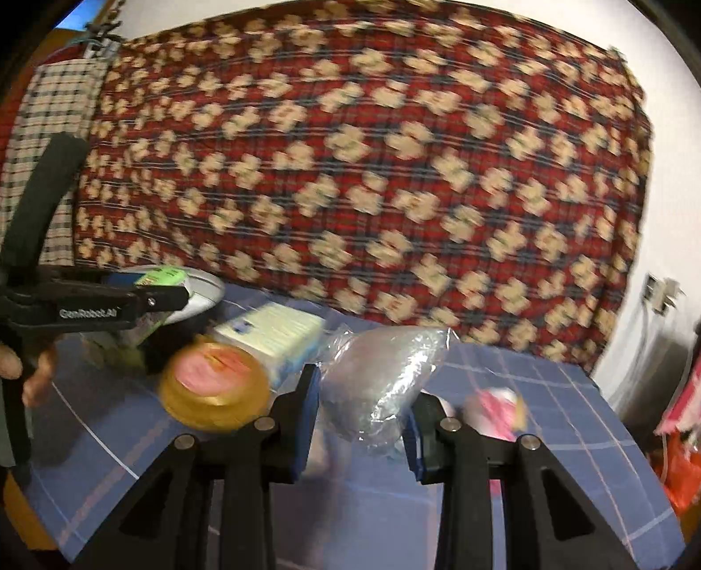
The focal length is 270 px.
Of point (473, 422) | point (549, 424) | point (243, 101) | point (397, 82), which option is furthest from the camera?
point (243, 101)

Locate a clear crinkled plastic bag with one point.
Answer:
[378, 378]

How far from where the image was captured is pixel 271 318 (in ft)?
1.179

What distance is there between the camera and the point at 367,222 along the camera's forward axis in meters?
0.499

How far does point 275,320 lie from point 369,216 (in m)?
0.261

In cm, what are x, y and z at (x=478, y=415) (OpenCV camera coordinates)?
(12.2, 12.3, 21.7)

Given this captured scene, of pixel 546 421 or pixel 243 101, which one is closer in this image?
pixel 546 421

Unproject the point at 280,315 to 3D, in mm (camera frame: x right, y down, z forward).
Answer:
(-99, 43, 374)

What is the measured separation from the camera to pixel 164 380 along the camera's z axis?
0.207m

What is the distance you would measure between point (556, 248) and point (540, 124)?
0.881 ft

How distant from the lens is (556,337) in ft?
1.627

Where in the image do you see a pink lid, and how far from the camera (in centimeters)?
(214, 389), 21.0 centimeters

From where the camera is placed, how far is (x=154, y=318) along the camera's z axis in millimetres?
164

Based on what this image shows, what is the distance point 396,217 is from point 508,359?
37.0cm

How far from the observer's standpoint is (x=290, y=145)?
0.469 metres

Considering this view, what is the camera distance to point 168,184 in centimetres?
52.8

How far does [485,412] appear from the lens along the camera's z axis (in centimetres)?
21.1

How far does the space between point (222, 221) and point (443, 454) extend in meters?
0.594

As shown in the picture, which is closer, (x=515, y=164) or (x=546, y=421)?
(x=546, y=421)
